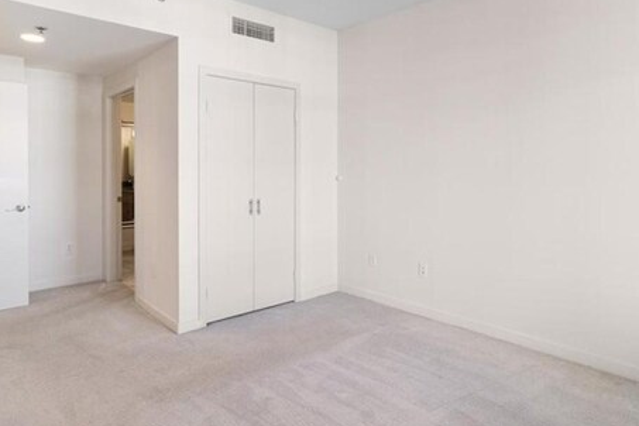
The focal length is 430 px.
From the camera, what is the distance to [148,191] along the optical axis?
12.7 ft

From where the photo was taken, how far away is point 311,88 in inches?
168

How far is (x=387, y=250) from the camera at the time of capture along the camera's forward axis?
13.6 ft

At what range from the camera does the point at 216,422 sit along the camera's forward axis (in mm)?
2268

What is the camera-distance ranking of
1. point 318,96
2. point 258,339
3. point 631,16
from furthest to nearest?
point 318,96 → point 258,339 → point 631,16

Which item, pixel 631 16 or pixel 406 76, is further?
pixel 406 76

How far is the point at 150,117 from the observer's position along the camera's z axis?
377 cm

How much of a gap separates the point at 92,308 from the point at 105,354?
3.64 ft

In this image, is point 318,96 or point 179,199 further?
point 318,96

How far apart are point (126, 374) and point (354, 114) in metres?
3.03

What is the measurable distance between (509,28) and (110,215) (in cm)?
437

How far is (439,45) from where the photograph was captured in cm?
355

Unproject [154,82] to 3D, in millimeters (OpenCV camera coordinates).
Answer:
(-1467, -1163, 3676)

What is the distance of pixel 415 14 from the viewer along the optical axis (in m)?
3.70

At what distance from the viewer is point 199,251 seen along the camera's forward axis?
11.6ft

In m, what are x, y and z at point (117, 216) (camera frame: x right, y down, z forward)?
(-2.31, 0.03, 4.85)

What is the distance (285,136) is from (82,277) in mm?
2843

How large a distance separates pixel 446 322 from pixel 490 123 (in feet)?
5.54

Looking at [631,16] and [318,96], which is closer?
[631,16]

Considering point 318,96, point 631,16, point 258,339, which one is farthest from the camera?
point 318,96

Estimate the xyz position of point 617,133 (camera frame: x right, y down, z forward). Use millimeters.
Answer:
(1877, -511, 2682)

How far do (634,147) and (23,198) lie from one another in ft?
16.1

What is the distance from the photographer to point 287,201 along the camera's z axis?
417 cm
